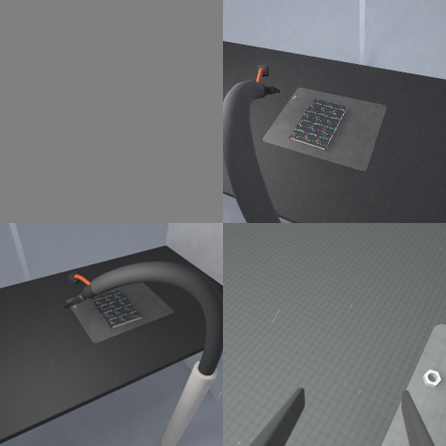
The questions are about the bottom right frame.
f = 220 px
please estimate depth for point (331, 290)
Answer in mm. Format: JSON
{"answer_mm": 322}
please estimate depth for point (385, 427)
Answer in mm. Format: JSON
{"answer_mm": 217}
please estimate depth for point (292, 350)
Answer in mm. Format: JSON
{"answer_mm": 279}
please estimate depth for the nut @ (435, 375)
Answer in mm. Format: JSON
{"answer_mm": 231}
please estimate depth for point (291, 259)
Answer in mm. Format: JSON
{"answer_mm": 367}
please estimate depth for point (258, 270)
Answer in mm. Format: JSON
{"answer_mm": 361}
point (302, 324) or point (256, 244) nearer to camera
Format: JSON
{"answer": "point (302, 324)"}
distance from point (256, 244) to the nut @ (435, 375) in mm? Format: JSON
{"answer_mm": 351}
